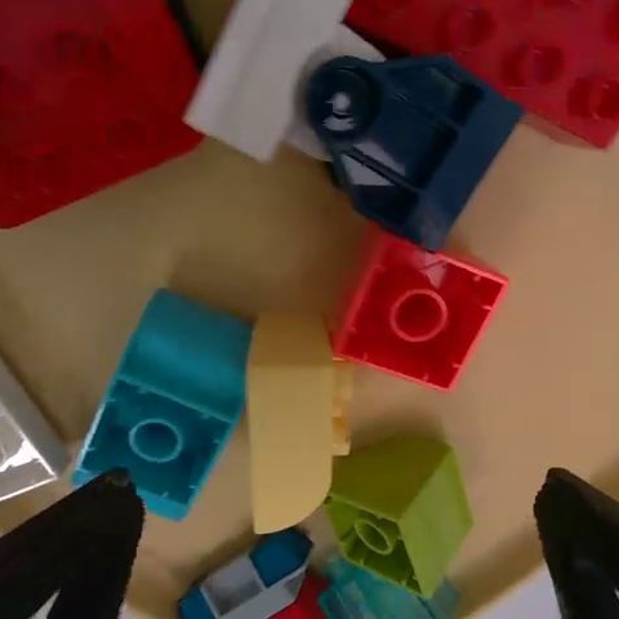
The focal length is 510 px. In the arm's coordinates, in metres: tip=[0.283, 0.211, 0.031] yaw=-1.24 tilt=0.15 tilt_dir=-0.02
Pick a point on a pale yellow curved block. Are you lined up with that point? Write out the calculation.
Pale yellow curved block: pixel (289, 419)
Spot straight below the gripper: (330, 426)
Gap right in the image ≈ -0.010 m
Gap up in the image ≈ 0.002 m
Image right, in the arm's axes = (cos(yaw), sin(yaw)) = (cos(-1.24), sin(-1.24)) = (0.325, -0.946)
Image up, in the arm's axes = (-sin(yaw), cos(yaw)) = (0.946, 0.325)
Move = gap right × image right + gap up × image up = -0.010 × (0.325, -0.946) + 0.002 × (0.946, 0.325) = (-0.001, 0.010) m
Target = tip + move = (0.283, 0.211) + (-0.001, 0.010) = (0.282, 0.221) m
Length of the move = √((-0.001)² + 0.010²) = 0.010 m
Lined up (within 0.02 m)? 0.010 < 0.02, so yes
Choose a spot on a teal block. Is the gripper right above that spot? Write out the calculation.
Teal block: pixel (163, 405)
Spot straight below the gripper: (330, 426)
Gap right in the image ≈ -0.043 m
Gap up in the image ≈ 0.000 m
Image right, in the arm's axes = (cos(yaw), sin(yaw)) = (cos(-1.24), sin(-1.24)) = (0.325, -0.946)
Image up, in the arm's axes = (-sin(yaw), cos(yaw)) = (0.946, 0.325)
Move = gap right × image right + gap up × image up = -0.043 × (0.325, -0.946) + 0.000 × (0.946, 0.325) = (-0.014, 0.041) m
Target = tip + move = (0.283, 0.211) + (-0.014, 0.041) = (0.269, 0.252) m
Length of the move = √((-0.014)² + 0.041²) = 0.043 m
Lined up (within 0.02 m)? 0.043 ≥ 0.02, so no
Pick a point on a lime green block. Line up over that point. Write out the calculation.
Lime green block: pixel (408, 504)
Spot straight below the gripper: (330, 426)
Gap right in the image ≈ 0.021 m
Gap up in the image ≈ -0.029 m
Image right, in the arm's axes = (cos(yaw), sin(yaw)) = (cos(-1.24), sin(-1.24)) = (0.325, -0.946)
Image up, in the arm's axes = (-sin(yaw), cos(yaw)) = (0.946, 0.325)
Move = gap right × image right + gap up × image up = 0.021 × (0.325, -0.946) + (-0.029) × (0.946, 0.325) = (-0.021, -0.029) m
Target = tip + move = (0.283, 0.211) + (-0.021, -0.029) = (0.262, 0.182) m
Length of the move = √((-0.021)² + (-0.029)²) = 0.036 m
Lined up to begin with (within 0.02 m)? 0.036 ≥ 0.02, so no
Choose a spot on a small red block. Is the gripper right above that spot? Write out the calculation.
Small red block: pixel (421, 317)
Spot straight below the gripper: (330, 426)
Gap right in the image ≈ 0.022 m
Gap up in the image ≈ 0.022 m
Image right, in the arm's axes = (cos(yaw), sin(yaw)) = (cos(-1.24), sin(-1.24)) = (0.325, -0.946)
Image up, in the arm's axes = (-sin(yaw), cos(yaw)) = (0.946, 0.325)
Move = gap right × image right + gap up × image up = 0.022 × (0.325, -0.946) + 0.022 × (0.946, 0.325) = (0.028, -0.014) m
Target = tip + move = (0.283, 0.211) + (0.028, -0.014) = (0.311, 0.197) m
Length of the move = √(0.028² + (-0.014)²) = 0.031 m
Lined up (within 0.02 m)? 0.031 ≥ 0.02, so no
